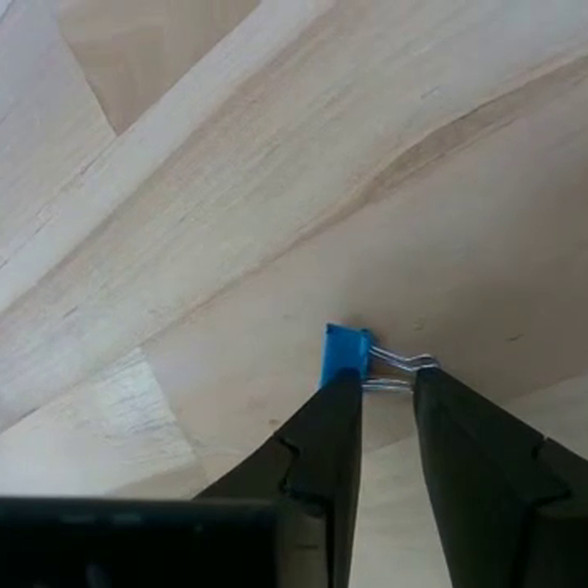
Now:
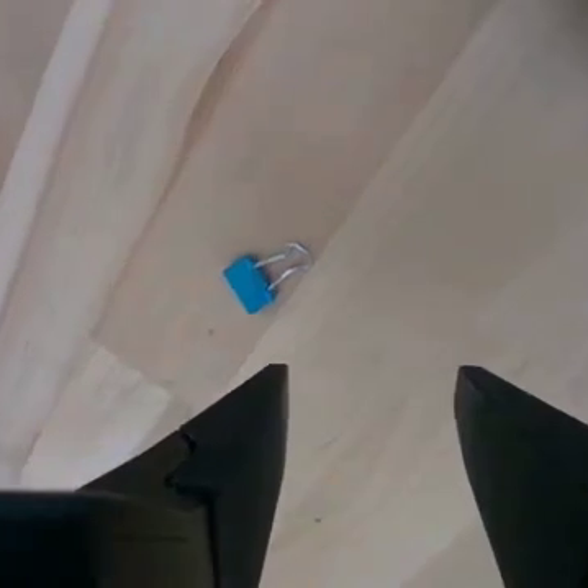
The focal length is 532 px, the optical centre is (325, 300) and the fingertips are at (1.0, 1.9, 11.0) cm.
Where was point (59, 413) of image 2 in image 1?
[65, 402]
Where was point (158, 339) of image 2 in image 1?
[210, 390]
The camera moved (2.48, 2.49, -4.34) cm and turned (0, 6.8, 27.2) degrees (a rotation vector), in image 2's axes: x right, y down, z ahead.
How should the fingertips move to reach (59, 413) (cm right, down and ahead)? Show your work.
In image 1: (65, 402)
Lens distortion: small
Without the rotation = (65, 402) rotated by (0, -6.8, -27.2) degrees = (67, 538)
Parallax in y = 538 − 413 = 125 px
Pixels from centre = 538 − 300 = 238 px
Depth = (focal length × move down − pixels from centre × move ahead) ÷ parallax = (532 × 2.49 − 238 × (-4.34)) ÷ 125 = (1324.68 − (-1032.92)) ÷ 125 = 2357.6 ÷ 125 = 18.9 cm
Right of the camera = (x − centre x) × depth ÷ focal length = (59 − 325) × 18.9 ÷ 532 = -9.4 cm
Down from the camera = (y − centre y) × depth ÷ focal length = (413 − 300) × 18.9 ÷ 532 = 4.0 cm
From the fingertips = (right, down, depth) − fingertips = (-9.4, 4.0, 18.9) − (1.0, 1.9, 11.0) = (-10.4, 2.1, 7.9) cm
Between the fingers? no
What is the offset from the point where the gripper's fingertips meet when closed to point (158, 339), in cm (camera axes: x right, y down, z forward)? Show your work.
In image 1: (210, 390)
Lens distortion: small
Without the rotation = (210, 390) rotated by (0, -6.8, -27.2) degrees = (201, 451)
Parallax in y = 451 − 339 = 112 px
Pixels from centre = 451 − 300 = 151 px
Depth = (focal length × move down − pixels from centre × move ahead) ÷ parallax = (532 × 2.49 − 151 × (-4.34)) ÷ 112 = (1324.68 − (-655.34)) ÷ 112 = 1980.02 ÷ 112 = 17.7 cm
Right of the camera = (x − centre x) × depth ÷ focal length = (158 − 325) × 17.7 ÷ 532 = -5.6 cm
Down from the camera = (y − centre y) × depth ÷ focal length = (339 − 300) × 17.7 ÷ 532 = 1.3 cm
From the fingertips = (right, down, depth) − fingertips = (-5.6, 1.3, 17.7) − (1.0, 1.9, 11.0) = (-6.6, -0.6, 6.7) cm
Between the fingers? no
